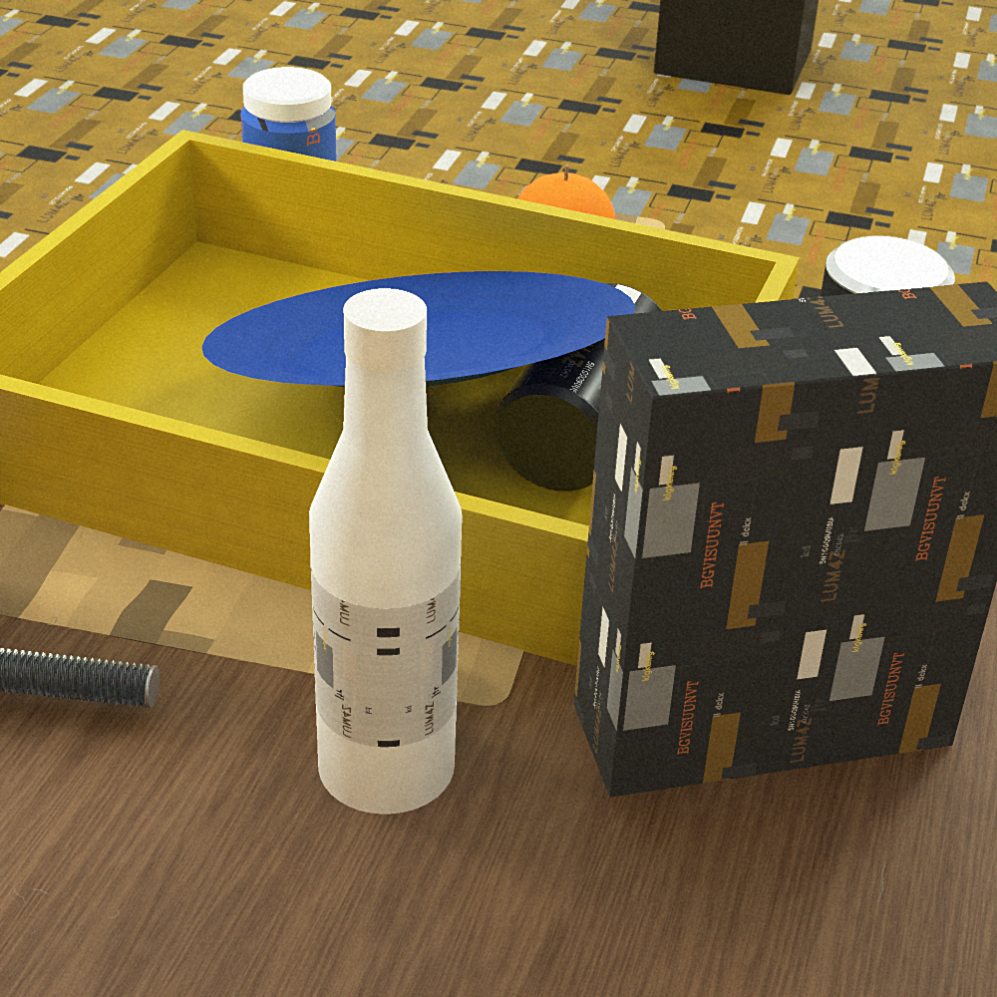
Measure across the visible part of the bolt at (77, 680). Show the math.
Physical span ≈ 1.8 cm
Opposite edges: (76, 700), (80, 659)
Span in the image = √((80 − 76)² + (700 − 659)²) = 41 px
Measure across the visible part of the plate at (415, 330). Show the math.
Physical span ≈ 22.8 cm
Opposite edges: (203, 351), (634, 310)
Span in the image = √((634 − 203)² + (351 − 310)²) = 433 px
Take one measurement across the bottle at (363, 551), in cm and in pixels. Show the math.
Physical span ≈ 5.8 cm
Opposite edges: (310, 551), (460, 551)
Span in the image = 460 − 310 = 150 px
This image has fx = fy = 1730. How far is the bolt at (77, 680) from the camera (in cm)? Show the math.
Depth = focal length × physical span / span in the image = 1730 × 1.8 / 41 = 76.0 cm
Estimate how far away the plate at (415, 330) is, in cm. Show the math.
Depth = focal length × physical span / span in the image = 1730 × 22.8 / 433 = 91.1 cm
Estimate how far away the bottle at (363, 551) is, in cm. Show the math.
Depth = focal length × physical span / span in the image = 1730 × 5.8 / 150 = 66.9 cm
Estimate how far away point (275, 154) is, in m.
1.076
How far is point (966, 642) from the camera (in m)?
0.744
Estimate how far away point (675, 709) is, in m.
0.727
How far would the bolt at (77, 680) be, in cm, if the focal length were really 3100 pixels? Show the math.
Depth = focal length × physical span / span in the image = 3100 × 1.8 / 41 = 136.1 cm
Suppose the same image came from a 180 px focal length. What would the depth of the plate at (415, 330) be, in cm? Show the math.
Depth = focal length × physical span / span in the image = 180 × 22.8 / 433 = 9.5 cm
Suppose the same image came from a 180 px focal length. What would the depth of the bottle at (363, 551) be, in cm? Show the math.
Depth = focal length × physical span / span in the image = 180 × 5.8 / 150 = 7.0 cm
